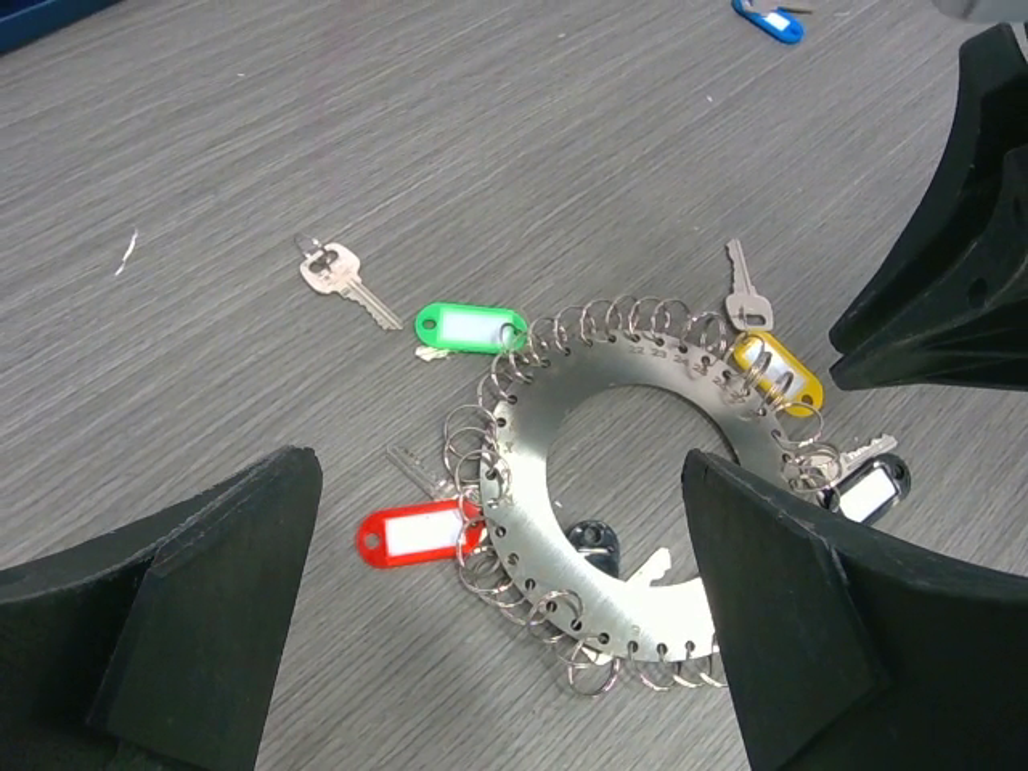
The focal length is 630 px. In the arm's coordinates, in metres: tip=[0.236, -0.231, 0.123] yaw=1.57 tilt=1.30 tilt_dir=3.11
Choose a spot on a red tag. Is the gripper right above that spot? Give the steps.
Red tag: at (420, 534)
Going straight down, the gripper lands at: (472, 545)
Error right in the image ≈ -0.020 m
Error up in the image ≈ 0.003 m
Image right, in the arm's axes = (cos(yaw), sin(yaw)) = (cos(1.57), sin(1.57)) = (0.001, 1.000)
Image up, in the arm's axes = (-sin(yaw), cos(yaw)) = (-1.000, 0.001)
Move = error right × image right + error up × image up = -0.020 × (0.001, 1.000) + 0.003 × (-1.000, 0.001) = (-0.003, -0.020) m
Goal = tip + move = (0.236, -0.231) + (-0.003, -0.020) = (0.233, -0.251) m
Length of the move = √((-0.003)² + (-0.020)²) = 0.02022 m
Lined up (within 0.02 m)? 0.02022 ≥ 0.02, so no
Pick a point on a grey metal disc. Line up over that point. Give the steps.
Grey metal disc: at (651, 617)
Going straight down, the gripper lands at: (472, 545)
Error right in the image ≈ 0.070 m
Error up in the image ≈ -0.027 m
Image right, in the arm's axes = (cos(yaw), sin(yaw)) = (cos(1.57), sin(1.57)) = (0.001, 1.000)
Image up, in the arm's axes = (-sin(yaw), cos(yaw)) = (-1.000, 0.001)
Move = error right × image right + error up × image up = 0.070 × (0.001, 1.000) + (-0.027) × (-1.000, 0.001) = (0.027, 0.070) m
Goal = tip + move = (0.236, -0.231) + (0.027, 0.070) = (0.263, -0.161) m
Length of the move = √(0.027² + 0.070²) = 0.075 m
Already lined up (within 0.02 m)? 0.075 ≥ 0.02, so no
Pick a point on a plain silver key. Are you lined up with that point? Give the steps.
Plain silver key: at (750, 314)
Going straight down, the gripper lands at: (472, 545)
Error right in the image ≈ 0.131 m
Error up in the image ≈ 0.111 m
Image right, in the arm's axes = (cos(yaw), sin(yaw)) = (cos(1.57), sin(1.57)) = (0.001, 1.000)
Image up, in the arm's axes = (-sin(yaw), cos(yaw)) = (-1.000, 0.001)
Move = error right × image right + error up × image up = 0.131 × (0.001, 1.000) + 0.111 × (-1.000, 0.001) = (-0.111, 0.131) m
Goal = tip + move = (0.236, -0.231) + (-0.111, 0.131) = (0.125, -0.100) m
Length of the move = √((-0.111)² + 0.131²) = 0.172 m
Lined up (within 0.02 m)? 0.172 ≥ 0.02, so no
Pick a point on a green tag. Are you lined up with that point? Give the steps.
Green tag: at (444, 325)
Going straight down, the gripper lands at: (472, 545)
Error right in the image ≈ -0.015 m
Error up in the image ≈ 0.091 m
Image right, in the arm's axes = (cos(yaw), sin(yaw)) = (cos(1.57), sin(1.57)) = (0.001, 1.000)
Image up, in the arm's axes = (-sin(yaw), cos(yaw)) = (-1.000, 0.001)
Move = error right × image right + error up × image up = -0.015 × (0.001, 1.000) + 0.091 × (-1.000, 0.001) = (-0.091, -0.015) m
Goal = tip + move = (0.236, -0.231) + (-0.091, -0.015) = (0.145, -0.246) m
Length of the move = √((-0.091)² + (-0.015)²) = 0.092 m
Lined up (within 0.02 m)? 0.092 ≥ 0.02, so no
